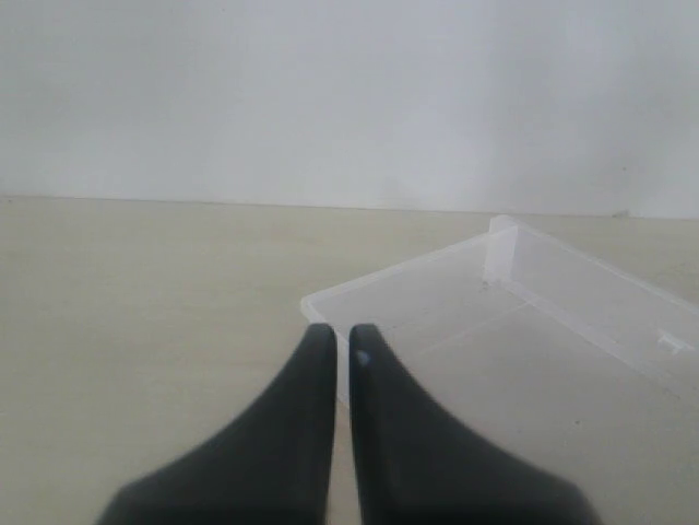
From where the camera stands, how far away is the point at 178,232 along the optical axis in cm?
62.5

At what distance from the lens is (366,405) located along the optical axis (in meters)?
0.08

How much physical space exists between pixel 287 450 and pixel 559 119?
64.6cm

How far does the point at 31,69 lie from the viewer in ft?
2.04

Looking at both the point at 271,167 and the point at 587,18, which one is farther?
the point at 271,167

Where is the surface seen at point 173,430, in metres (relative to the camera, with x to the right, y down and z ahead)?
(-0.118, 0.130, 0.367)

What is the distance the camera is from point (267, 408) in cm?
8.0

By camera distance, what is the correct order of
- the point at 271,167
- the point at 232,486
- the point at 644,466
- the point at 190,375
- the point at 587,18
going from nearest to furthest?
1. the point at 232,486
2. the point at 644,466
3. the point at 190,375
4. the point at 587,18
5. the point at 271,167

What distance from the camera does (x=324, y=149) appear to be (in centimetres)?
66.5

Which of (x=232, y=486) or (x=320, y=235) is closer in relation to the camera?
(x=232, y=486)

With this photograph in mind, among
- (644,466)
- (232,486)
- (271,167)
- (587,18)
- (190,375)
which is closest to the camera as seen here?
(232,486)

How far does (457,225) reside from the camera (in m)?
0.66

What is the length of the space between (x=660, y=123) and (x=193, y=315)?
1.846 ft

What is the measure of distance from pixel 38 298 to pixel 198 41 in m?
0.32

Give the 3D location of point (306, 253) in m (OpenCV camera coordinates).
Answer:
(-0.045, 0.016, 0.590)

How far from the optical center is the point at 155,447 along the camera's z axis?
354 mm

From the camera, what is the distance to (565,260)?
18.98 inches

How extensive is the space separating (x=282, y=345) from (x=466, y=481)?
1.302 feet

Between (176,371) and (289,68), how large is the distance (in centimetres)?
36.3

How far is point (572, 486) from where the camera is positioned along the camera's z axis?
0.31 m

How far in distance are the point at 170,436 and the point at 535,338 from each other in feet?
0.98

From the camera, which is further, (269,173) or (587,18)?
(269,173)

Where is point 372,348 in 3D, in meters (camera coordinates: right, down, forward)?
(0.005, 0.022, 0.107)
